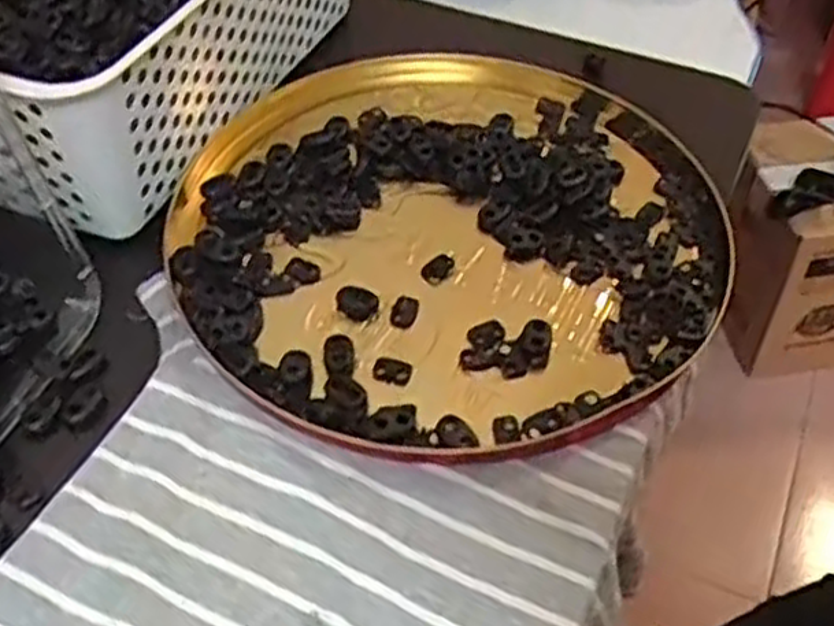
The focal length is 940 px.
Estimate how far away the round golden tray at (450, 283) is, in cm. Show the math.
Edge pixels: (163, 258), (736, 258)
True size ≈ 31.1 cm
Size in the image = 736 - 163 = 573 px
Distance from the camera = focal length · true size / size in the image = 940 · 31.1 / 573 = 51.0 cm
